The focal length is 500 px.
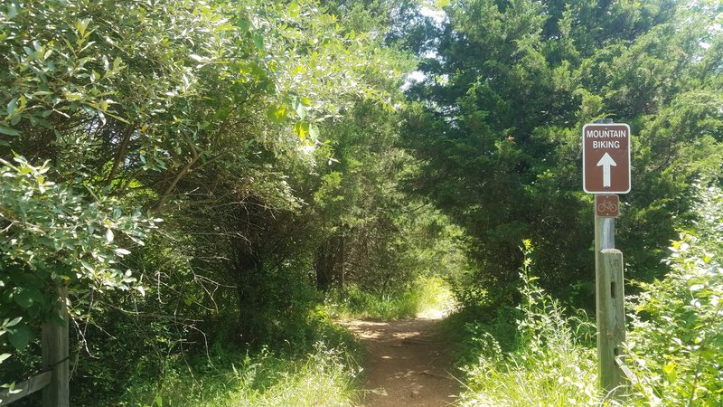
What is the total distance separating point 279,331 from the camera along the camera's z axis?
773 cm

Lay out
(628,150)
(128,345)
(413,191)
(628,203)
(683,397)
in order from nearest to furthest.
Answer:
(683,397) → (628,150) → (128,345) → (628,203) → (413,191)

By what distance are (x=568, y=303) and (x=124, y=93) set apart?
6.58 m

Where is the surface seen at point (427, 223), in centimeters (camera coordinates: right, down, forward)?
(150, 46, 1135)

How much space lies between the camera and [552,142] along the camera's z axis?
7504 mm

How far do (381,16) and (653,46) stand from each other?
520cm

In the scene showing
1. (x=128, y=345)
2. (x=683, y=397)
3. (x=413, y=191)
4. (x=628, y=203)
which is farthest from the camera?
(x=413, y=191)

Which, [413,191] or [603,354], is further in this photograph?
[413,191]

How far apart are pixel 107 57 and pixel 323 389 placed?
412 cm

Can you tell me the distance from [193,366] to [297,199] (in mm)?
2588

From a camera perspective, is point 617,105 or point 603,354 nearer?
point 603,354

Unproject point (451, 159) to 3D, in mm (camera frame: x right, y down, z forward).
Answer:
(1470, -716, 8219)

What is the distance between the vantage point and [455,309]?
1127cm

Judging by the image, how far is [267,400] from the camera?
528 cm

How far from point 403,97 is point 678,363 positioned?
7279 mm

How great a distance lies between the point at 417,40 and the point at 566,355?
8408 millimetres

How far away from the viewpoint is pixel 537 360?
17.0ft

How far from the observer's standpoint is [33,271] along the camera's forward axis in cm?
308

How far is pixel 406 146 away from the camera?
29.3 feet

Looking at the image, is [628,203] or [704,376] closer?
[704,376]

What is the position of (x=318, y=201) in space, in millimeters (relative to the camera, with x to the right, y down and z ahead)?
(-585, -31, 6852)

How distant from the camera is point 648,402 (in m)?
2.71

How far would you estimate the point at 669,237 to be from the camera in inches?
271
